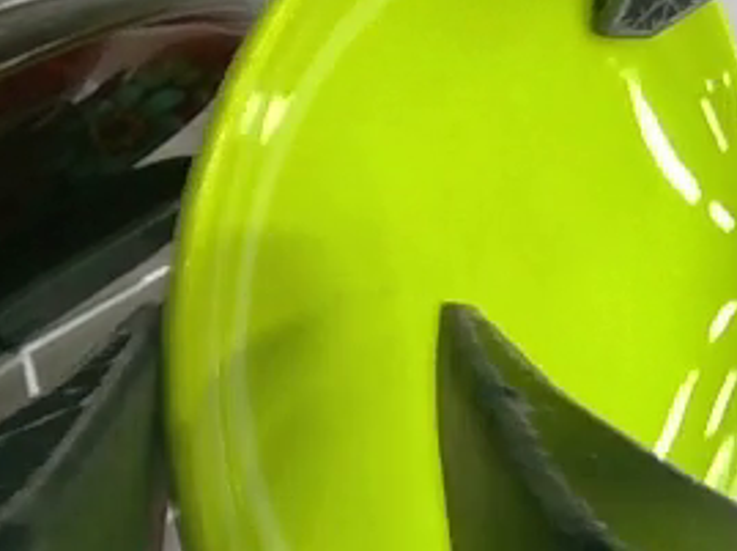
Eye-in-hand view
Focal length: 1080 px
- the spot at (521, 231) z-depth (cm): 19.6
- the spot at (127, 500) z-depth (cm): 10.5
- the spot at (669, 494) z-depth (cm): 8.6
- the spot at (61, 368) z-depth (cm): 42.4
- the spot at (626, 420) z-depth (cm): 21.3
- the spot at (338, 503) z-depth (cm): 15.7
